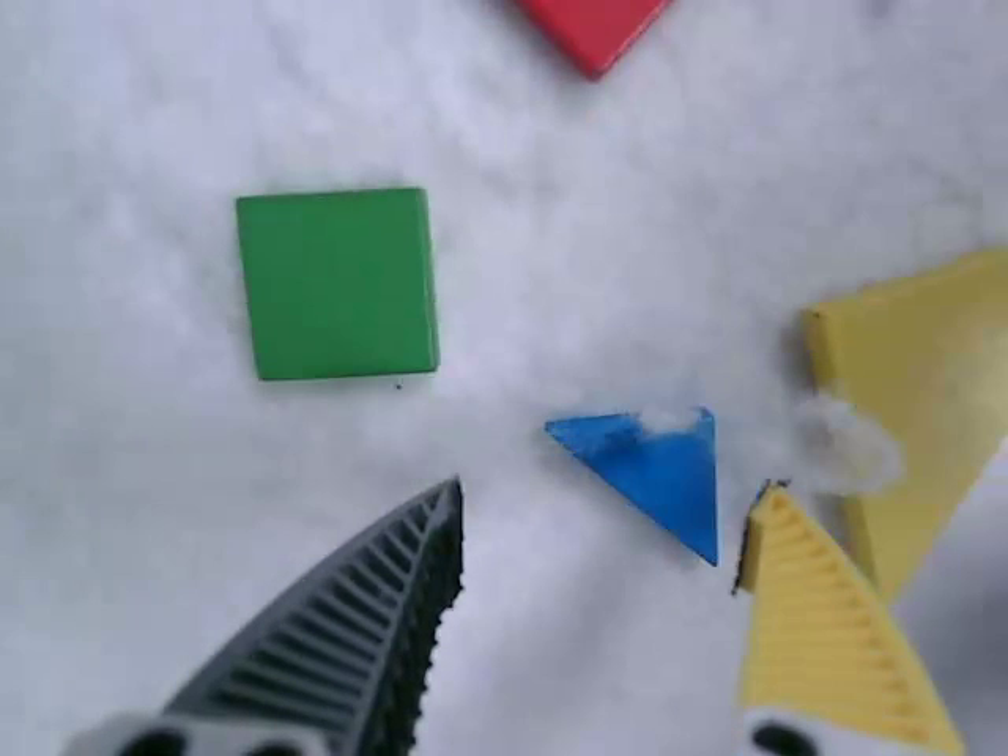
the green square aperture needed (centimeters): 3.6
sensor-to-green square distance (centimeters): 13.8
